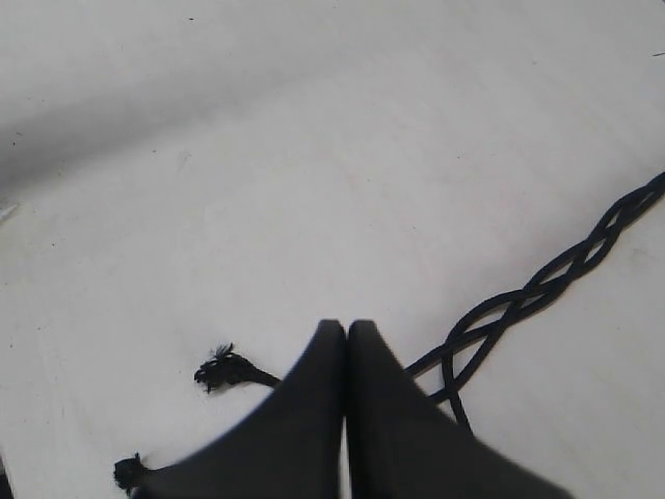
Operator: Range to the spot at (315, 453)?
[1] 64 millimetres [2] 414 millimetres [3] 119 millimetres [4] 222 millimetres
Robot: 1
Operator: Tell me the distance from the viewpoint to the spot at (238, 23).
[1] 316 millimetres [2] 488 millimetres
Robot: 2
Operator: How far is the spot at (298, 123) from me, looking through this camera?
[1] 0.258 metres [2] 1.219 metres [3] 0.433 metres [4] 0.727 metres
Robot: 3
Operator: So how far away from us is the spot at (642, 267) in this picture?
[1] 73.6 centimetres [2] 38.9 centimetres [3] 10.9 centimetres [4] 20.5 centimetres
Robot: 2
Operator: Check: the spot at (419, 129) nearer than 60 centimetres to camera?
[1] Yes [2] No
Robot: 1
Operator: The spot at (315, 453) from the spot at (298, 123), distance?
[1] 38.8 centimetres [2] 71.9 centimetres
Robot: 1
